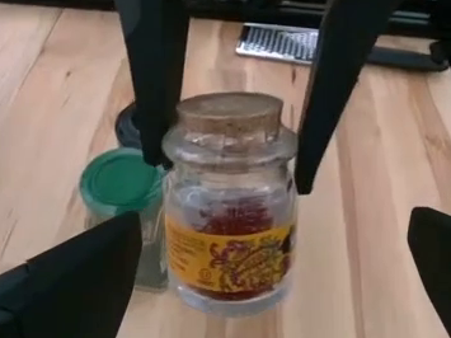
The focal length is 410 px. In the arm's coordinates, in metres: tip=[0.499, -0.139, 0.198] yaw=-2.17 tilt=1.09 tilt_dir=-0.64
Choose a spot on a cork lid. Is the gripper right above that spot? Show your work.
Cork lid: at (230, 113)
Going straight down, the gripper lands at: (274, 236)
Gap right in the picture ≈ -0.014 m
Gap up in the picture ≈ 0.021 m
Picture right, in the arm's axes = (cos(yaw), sin(yaw)) = (cos(-2.17), sin(-2.17)) = (-0.564, -0.826)
Picture up, in the arm's axes = (-sin(yaw), cos(yaw)) = (0.826, -0.564)
Move = gap right × picture right + gap up × picture up = -0.014 × (-0.564, -0.826) + 0.021 × (0.826, -0.564) = (0.025, 0.000) m
Goal = tip + move = (0.499, -0.139) + (0.025, 0.000) = (0.524, -0.139) m
Length of the move = √(0.025² + 0.000²) = 0.025 m
Lined up (within 0.02 m)? 0.025 ≥ 0.02, so no
